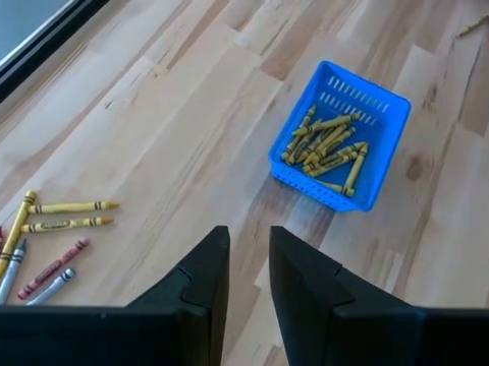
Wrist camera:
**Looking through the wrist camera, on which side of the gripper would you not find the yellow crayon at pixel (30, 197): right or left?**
right

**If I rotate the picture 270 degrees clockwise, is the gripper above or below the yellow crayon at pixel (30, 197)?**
above

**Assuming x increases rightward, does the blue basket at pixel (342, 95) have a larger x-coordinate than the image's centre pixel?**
yes

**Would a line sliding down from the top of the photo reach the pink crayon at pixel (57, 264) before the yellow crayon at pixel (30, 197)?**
no

